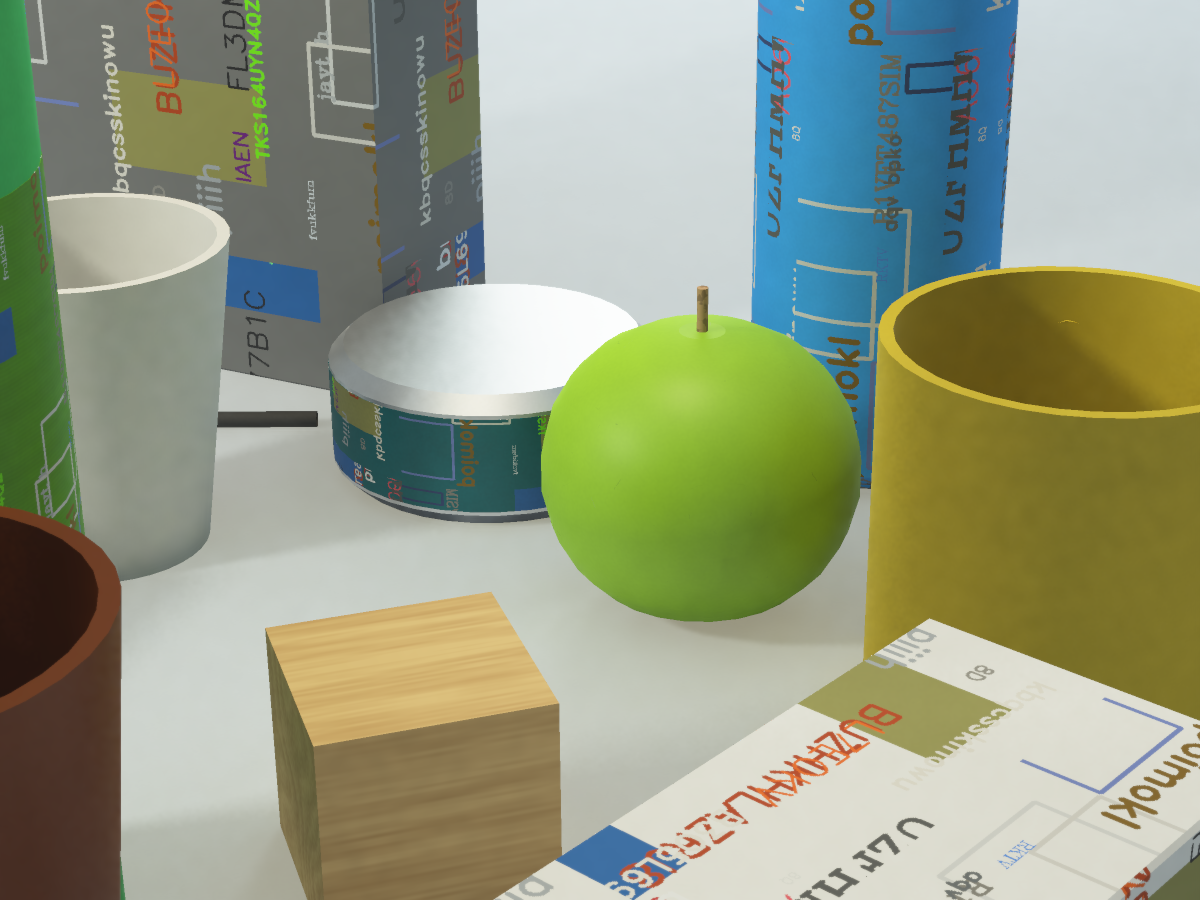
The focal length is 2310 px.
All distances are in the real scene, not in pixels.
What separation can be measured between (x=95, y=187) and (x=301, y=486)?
12.7cm

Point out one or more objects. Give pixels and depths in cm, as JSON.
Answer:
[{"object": "cup", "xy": [142, 368], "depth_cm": 52.5}, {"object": "can", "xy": [460, 395], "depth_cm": 56.4}]

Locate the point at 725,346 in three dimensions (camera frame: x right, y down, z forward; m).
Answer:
(0.028, -0.023, 0.507)

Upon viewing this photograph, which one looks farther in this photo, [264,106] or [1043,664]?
[264,106]

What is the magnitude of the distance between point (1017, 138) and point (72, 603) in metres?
0.610

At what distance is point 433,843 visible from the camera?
416mm

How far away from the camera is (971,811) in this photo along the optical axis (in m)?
0.332

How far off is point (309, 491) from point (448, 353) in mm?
51

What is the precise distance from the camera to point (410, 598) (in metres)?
0.542

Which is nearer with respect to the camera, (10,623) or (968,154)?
(10,623)

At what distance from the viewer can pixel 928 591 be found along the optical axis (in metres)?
0.466

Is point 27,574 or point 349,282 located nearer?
point 27,574

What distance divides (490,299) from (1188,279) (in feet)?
0.795

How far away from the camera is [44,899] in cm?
29.8

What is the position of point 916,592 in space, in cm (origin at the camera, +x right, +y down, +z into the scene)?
(6.4, 2.9, 46.9)

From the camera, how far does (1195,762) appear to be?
343 millimetres

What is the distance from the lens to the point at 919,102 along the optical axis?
0.546 meters

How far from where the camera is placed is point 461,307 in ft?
2.024
